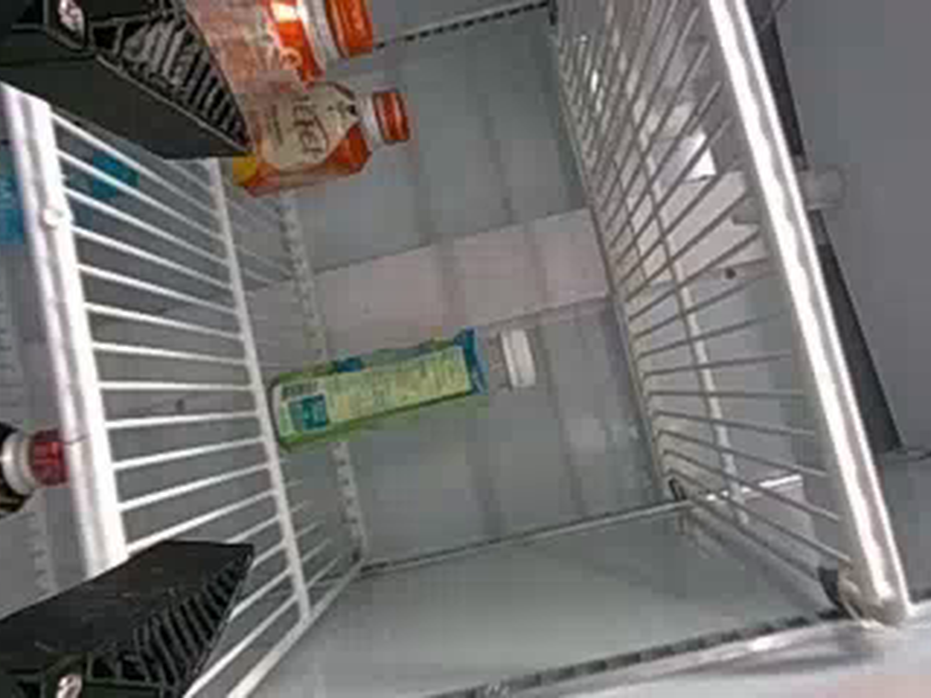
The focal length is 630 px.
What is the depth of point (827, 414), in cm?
22.8
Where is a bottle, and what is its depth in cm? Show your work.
Pixel: (7, 460)
Opposite edges: (10, 428), (10, 513)
Apparent span = 513 - 428 = 85 px
True span: about 5.6 cm
Depth = focal length * true span / apparent span = 630 * 5.6 / 85 = 41.5 cm
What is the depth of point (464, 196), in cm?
60.1
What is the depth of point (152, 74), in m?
0.14
